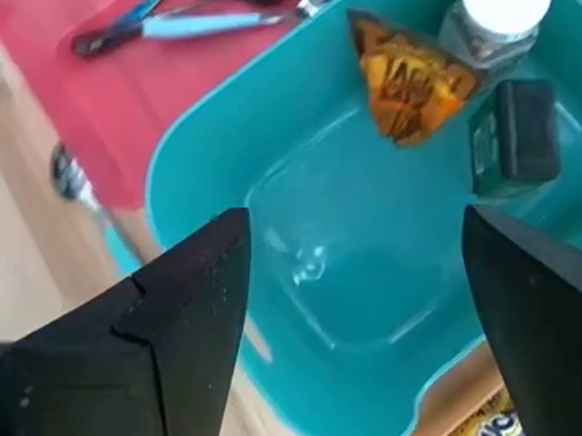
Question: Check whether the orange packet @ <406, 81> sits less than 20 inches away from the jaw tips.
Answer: Yep

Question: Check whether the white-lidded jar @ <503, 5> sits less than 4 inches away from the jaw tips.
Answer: Nope

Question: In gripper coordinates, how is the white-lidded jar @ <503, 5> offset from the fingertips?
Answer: 3.5 inches right, 1.1 inches up, 7.6 inches forward

